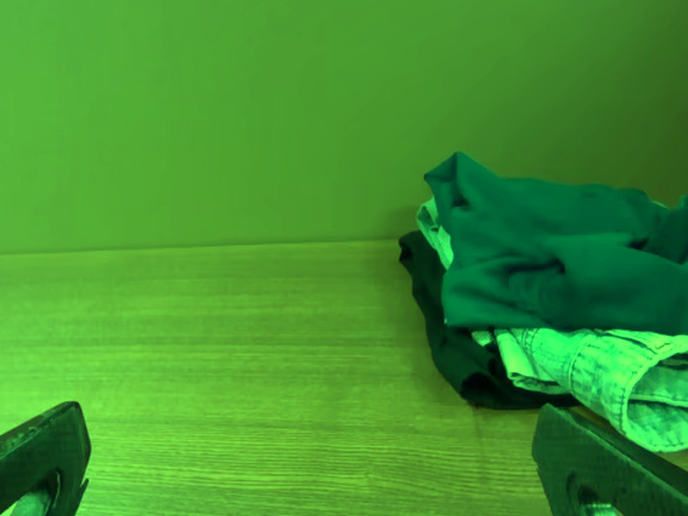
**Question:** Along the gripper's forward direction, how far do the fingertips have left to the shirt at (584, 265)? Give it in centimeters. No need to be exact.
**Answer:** around 20 cm

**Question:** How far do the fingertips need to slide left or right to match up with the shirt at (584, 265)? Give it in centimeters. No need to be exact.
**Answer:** right: 17 cm

